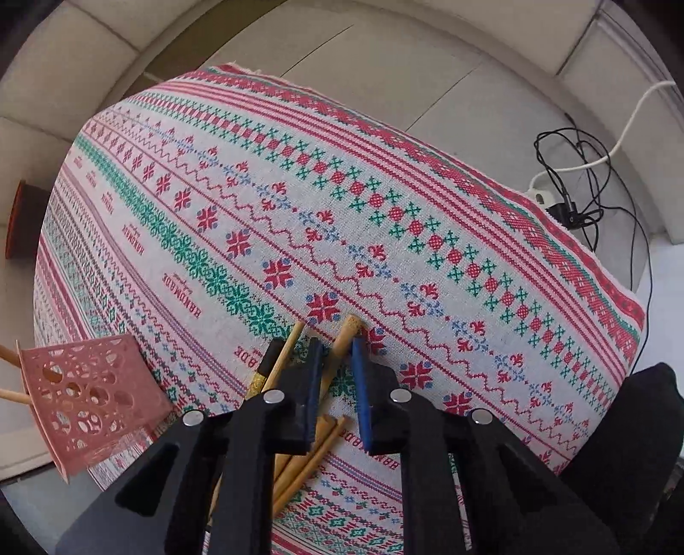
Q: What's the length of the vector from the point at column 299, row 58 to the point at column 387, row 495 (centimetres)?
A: 68.7 cm
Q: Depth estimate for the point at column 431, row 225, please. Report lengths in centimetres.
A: 11.5 cm
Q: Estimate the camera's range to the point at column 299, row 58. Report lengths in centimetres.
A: 41.2 cm
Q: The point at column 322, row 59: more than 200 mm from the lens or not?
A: yes
